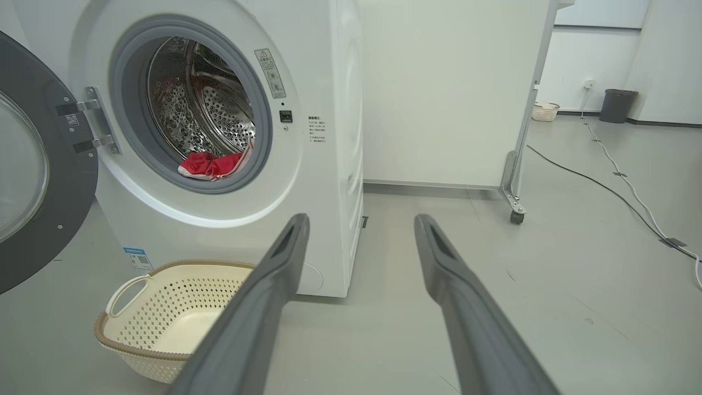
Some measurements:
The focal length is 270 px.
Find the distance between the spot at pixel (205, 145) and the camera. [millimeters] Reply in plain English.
From the lens, the spot at pixel (205, 145) is about 640 millimeters away.
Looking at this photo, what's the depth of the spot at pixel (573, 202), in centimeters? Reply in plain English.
The spot at pixel (573, 202) appears at a camera distance of 102.5 centimeters.
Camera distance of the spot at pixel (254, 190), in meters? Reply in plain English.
The distance between the lens and the spot at pixel (254, 190) is 0.533 meters.
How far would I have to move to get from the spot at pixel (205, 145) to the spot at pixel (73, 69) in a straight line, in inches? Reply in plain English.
The spot at pixel (205, 145) and the spot at pixel (73, 69) are 10.2 inches apart.
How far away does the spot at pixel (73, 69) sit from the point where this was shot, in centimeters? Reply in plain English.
Measured from the camera, the spot at pixel (73, 69) is 45.6 centimeters away.
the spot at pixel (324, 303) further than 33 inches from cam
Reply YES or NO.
NO
